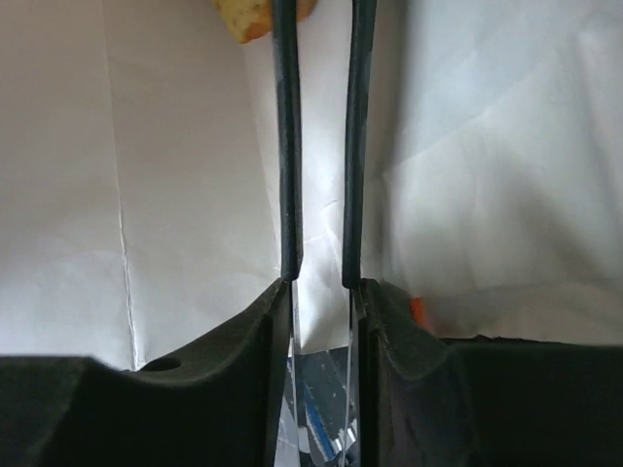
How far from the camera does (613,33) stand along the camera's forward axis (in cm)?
6.8

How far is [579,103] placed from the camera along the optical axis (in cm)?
7.6

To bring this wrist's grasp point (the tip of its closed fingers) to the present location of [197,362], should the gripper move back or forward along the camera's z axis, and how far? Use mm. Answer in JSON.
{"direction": "back", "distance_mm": 74}

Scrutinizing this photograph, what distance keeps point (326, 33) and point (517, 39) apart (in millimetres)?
83

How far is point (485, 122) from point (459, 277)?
0.044 m

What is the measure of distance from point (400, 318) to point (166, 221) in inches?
5.81

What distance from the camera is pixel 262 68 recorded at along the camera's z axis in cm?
20.9

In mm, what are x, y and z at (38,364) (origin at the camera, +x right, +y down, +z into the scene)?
(-22, 10, 35)

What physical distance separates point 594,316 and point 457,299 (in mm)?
42

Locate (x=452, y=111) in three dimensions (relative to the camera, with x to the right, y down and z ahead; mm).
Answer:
(37, -32, 107)

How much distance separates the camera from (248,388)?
76 mm

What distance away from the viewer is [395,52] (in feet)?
0.401

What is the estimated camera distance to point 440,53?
0.106 meters

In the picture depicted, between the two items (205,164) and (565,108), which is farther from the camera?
(205,164)

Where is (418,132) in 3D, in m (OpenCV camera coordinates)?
(0.031, -0.029, 0.121)

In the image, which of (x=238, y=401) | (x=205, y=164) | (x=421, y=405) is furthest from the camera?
(x=205, y=164)

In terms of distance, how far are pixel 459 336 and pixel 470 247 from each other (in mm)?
29

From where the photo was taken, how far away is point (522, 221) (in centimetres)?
9.4

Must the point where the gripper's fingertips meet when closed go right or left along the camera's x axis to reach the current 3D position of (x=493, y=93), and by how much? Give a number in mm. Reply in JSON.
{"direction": "right", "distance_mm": 38}

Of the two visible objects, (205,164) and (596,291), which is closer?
(596,291)

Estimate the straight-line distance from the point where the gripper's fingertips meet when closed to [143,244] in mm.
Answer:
102

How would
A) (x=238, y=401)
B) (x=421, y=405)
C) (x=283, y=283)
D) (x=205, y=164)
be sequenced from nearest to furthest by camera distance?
1. (x=421, y=405)
2. (x=238, y=401)
3. (x=283, y=283)
4. (x=205, y=164)

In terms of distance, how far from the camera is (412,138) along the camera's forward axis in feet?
0.407

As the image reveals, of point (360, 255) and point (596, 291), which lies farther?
point (360, 255)

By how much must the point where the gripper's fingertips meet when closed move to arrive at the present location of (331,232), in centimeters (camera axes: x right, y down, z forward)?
(0.5, -1.9, 3.0)

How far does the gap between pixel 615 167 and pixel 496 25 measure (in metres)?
0.040

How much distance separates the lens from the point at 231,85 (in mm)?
221
